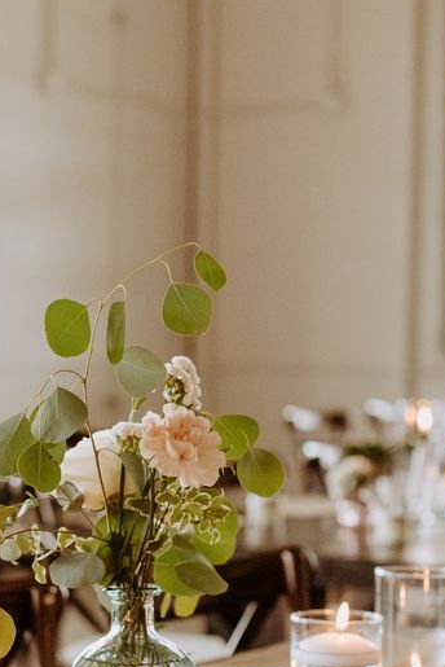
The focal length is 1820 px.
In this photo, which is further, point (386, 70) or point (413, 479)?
point (386, 70)

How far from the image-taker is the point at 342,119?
1060cm

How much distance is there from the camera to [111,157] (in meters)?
10.3

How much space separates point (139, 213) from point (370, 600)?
5.97m

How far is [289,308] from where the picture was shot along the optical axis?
10.7 metres

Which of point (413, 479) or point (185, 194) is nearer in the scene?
point (413, 479)

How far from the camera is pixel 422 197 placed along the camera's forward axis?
1046 cm

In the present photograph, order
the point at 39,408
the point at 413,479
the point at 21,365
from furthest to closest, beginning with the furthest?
the point at 21,365, the point at 413,479, the point at 39,408

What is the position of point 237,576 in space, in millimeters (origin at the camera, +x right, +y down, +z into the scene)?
(26, 422, 3147)

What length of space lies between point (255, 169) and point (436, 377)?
1675 mm

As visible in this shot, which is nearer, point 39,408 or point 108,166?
point 39,408

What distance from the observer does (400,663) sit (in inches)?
91.8

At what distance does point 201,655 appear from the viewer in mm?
4215

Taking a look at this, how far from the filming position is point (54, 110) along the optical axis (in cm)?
982

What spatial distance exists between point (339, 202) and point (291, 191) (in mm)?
311

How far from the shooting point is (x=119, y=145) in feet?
33.9

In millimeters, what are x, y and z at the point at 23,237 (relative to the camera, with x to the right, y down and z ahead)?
(-1055, -509, 9645)

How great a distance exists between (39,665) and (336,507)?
2.80 meters

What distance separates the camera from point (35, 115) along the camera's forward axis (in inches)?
382

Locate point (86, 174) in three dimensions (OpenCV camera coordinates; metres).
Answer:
(-0.76, -0.88, 10.10)

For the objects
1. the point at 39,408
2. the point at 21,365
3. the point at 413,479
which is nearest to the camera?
the point at 39,408

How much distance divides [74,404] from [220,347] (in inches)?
361

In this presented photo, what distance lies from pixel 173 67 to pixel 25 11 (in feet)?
4.60
